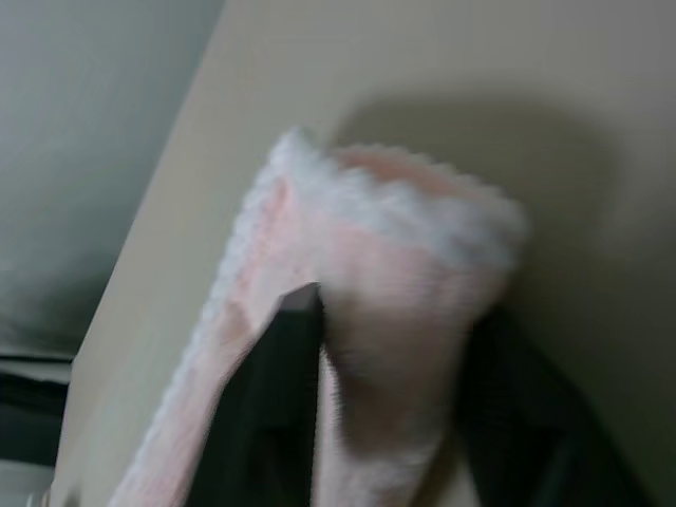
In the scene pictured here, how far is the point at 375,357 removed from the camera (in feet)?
0.246

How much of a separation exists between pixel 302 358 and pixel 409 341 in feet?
0.061

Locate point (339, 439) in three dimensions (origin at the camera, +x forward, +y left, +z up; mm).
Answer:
(86, -1, -39)

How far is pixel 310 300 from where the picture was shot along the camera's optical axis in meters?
0.077

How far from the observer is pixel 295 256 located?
11.9 cm

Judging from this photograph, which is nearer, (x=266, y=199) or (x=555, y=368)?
(x=555, y=368)

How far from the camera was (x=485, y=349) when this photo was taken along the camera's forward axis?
65 mm

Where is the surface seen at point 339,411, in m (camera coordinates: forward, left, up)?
(0.084, -0.001, -0.032)

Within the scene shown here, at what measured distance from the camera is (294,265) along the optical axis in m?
0.122

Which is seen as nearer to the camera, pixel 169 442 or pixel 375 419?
pixel 375 419

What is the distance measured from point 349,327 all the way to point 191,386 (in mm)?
109

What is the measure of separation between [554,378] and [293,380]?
4.0cm

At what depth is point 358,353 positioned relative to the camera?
7.7 centimetres

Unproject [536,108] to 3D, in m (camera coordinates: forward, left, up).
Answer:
(0.096, -0.047, 0.034)

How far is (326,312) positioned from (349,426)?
0.078 ft

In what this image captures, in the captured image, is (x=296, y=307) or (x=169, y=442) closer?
(x=296, y=307)

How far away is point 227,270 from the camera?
5.90 inches

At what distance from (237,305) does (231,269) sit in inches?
0.51

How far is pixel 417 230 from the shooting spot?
6.5 centimetres

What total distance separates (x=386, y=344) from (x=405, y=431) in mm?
18

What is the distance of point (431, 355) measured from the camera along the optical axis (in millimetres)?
70
